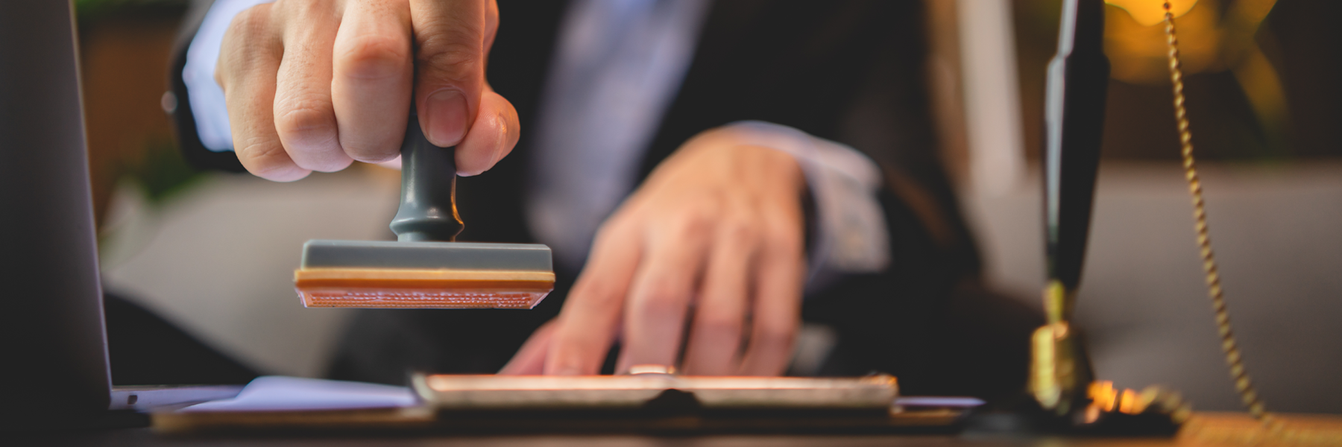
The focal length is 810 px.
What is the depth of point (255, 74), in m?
0.213
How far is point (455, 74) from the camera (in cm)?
20.0
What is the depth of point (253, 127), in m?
0.210
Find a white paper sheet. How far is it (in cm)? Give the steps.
Position in the image: (312, 395)
Edges: (183, 408), (414, 392)
Span in pixels = sqrt((414 - 183)^2 + (408 - 392)^2) = 232 px
True span: about 7.8 cm
Depth = focal length * true span / span in pixels = 810 * 7.8 / 232 = 27.2 cm
